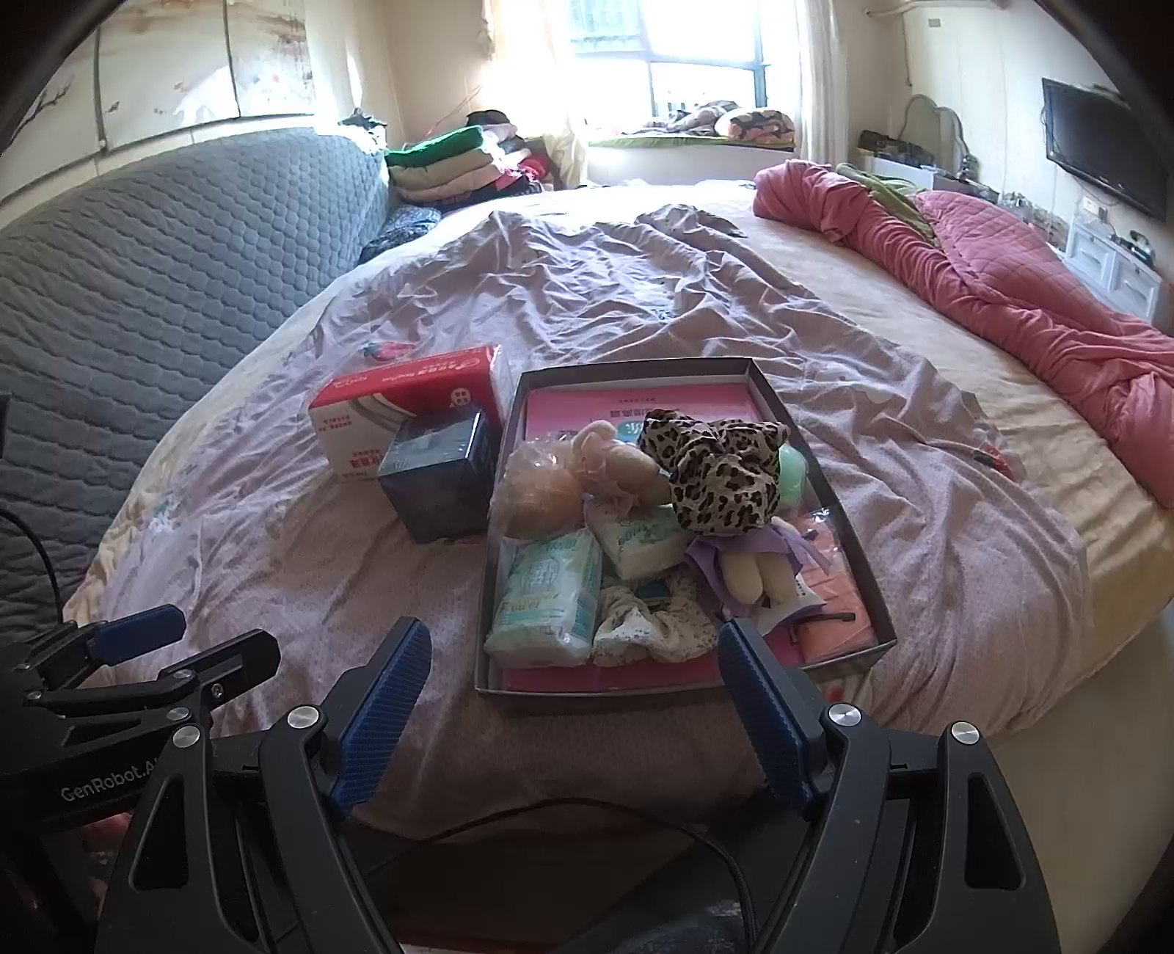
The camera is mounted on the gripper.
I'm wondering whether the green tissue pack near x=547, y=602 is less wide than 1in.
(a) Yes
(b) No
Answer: b
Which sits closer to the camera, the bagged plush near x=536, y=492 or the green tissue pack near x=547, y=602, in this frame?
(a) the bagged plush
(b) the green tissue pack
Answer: b
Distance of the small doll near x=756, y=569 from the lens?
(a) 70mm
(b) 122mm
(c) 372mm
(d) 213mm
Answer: d
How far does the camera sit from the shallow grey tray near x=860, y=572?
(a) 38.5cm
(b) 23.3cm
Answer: b
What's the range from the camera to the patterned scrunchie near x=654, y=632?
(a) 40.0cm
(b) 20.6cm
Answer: b
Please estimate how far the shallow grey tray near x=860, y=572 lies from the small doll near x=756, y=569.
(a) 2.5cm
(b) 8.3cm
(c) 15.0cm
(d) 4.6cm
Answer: b
